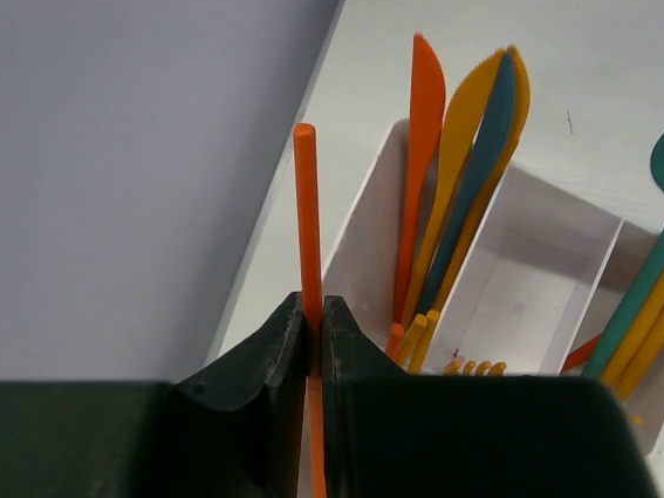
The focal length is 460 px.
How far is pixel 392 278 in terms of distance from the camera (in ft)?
0.864

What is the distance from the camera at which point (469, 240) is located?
218 mm

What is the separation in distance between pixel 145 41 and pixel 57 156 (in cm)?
8.6

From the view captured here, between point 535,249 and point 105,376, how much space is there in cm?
29.7

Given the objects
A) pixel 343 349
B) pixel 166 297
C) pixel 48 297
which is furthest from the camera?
pixel 166 297

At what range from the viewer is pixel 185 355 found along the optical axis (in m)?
0.381

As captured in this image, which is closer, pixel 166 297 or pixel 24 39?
pixel 24 39

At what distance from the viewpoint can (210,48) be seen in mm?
316

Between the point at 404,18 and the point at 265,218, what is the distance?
193mm

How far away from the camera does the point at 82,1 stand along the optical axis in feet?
0.762

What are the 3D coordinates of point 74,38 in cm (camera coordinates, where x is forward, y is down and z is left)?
(23.4, -10.8, 13.2)

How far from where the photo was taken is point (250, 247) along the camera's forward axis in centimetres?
38.0

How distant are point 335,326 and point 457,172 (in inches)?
4.57

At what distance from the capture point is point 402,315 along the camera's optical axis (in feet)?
0.923

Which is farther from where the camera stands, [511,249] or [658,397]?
[511,249]

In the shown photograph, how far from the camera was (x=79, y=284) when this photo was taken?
277mm

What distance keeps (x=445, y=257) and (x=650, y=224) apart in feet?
0.444

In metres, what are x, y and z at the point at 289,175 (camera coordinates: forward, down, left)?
(0.365, -0.059, 0.033)

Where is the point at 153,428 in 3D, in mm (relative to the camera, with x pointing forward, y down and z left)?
(42, 17, 17)

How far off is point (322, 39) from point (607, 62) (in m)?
0.239

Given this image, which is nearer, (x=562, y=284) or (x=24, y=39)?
(x=24, y=39)

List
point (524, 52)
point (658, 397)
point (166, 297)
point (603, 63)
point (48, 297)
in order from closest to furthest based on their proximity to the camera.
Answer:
point (658, 397) < point (48, 297) < point (603, 63) < point (524, 52) < point (166, 297)

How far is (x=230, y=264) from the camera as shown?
40.0cm
